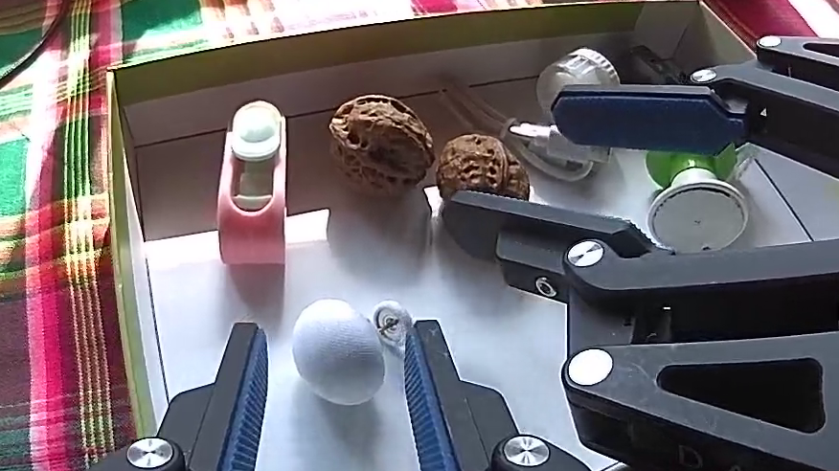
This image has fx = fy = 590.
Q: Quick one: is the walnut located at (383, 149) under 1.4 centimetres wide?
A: No
